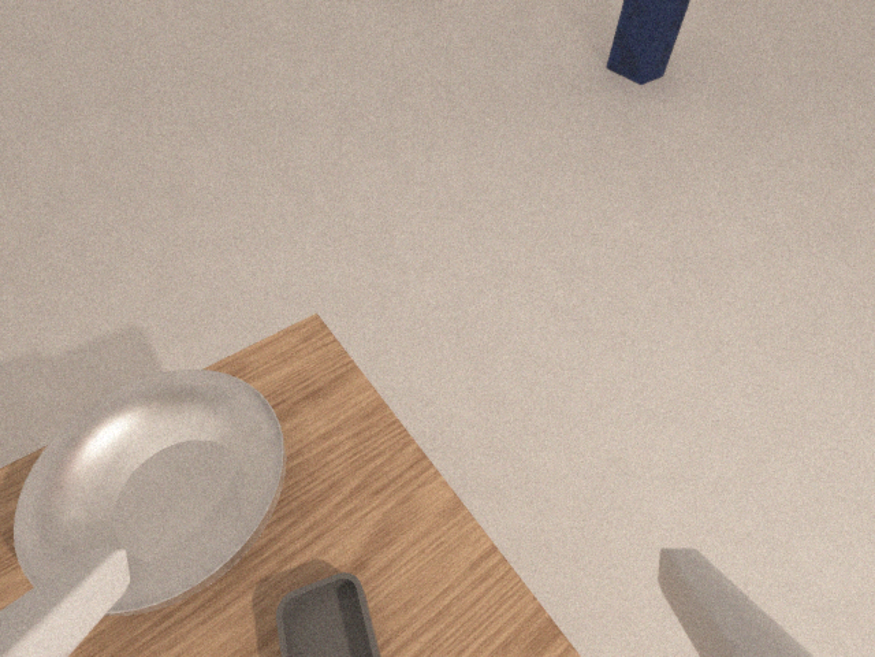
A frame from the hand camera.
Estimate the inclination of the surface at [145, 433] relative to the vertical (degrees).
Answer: 59
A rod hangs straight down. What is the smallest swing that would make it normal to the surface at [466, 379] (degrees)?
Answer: 0
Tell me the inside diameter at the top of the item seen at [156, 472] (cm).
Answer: 16.5
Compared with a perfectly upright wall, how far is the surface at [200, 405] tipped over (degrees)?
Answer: 52
